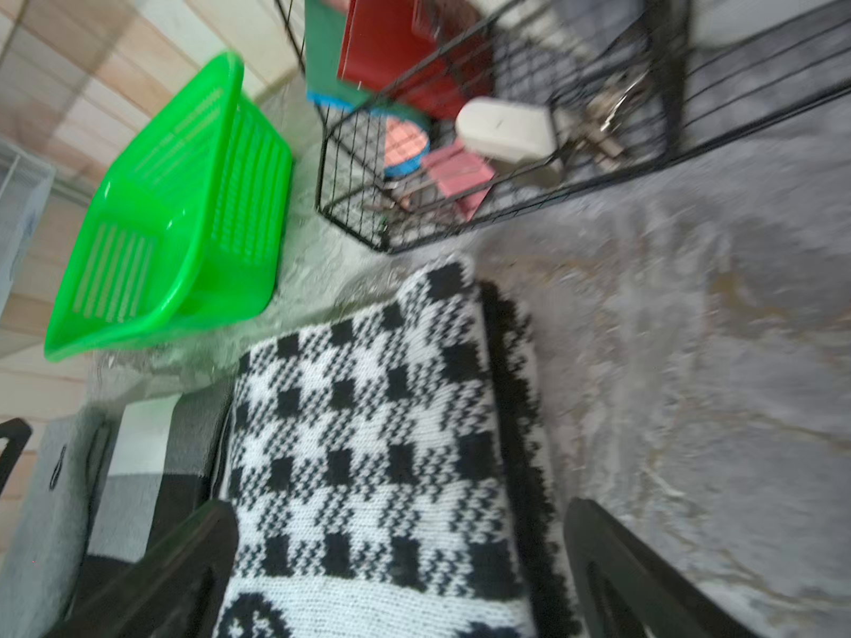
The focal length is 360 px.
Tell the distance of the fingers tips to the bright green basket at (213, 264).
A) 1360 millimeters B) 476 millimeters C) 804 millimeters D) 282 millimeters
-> D)
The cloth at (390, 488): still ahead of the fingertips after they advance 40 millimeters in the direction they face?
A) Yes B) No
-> A)
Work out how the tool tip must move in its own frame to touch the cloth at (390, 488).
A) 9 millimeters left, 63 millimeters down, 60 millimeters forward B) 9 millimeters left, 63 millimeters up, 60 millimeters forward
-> A)
